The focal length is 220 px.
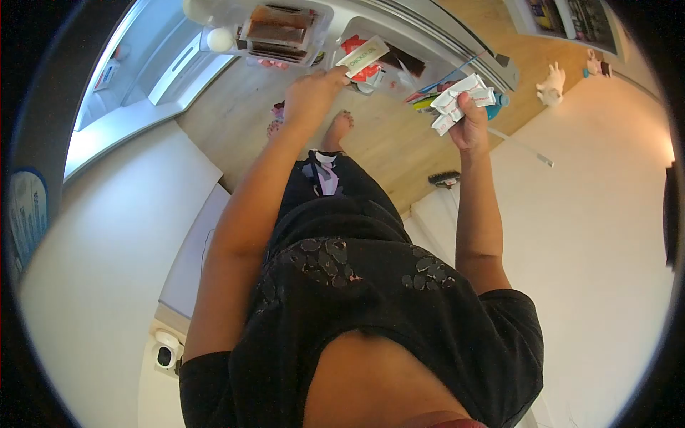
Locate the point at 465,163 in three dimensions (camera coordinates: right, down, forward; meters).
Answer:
(0.205, -0.091, 0.324)

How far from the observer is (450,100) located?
0.778 ft

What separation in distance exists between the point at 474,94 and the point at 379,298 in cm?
28.6

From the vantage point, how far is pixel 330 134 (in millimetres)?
1049

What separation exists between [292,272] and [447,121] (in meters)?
0.292

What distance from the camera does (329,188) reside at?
630 millimetres

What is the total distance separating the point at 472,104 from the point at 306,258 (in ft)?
0.960

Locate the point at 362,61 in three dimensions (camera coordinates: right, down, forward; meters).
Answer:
(0.031, -0.273, 0.315)

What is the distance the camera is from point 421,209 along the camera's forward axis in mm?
1432

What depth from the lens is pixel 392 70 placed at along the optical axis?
1.111 ft

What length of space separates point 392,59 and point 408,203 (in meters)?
1.184

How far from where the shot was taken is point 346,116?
102.7cm

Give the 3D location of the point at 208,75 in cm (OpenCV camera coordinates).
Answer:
(-62.1, -64.6, 70.5)

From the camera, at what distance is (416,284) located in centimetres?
18.7

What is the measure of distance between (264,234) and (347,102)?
0.960m

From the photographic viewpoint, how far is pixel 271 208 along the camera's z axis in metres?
0.270

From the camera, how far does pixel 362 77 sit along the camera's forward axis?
344 mm
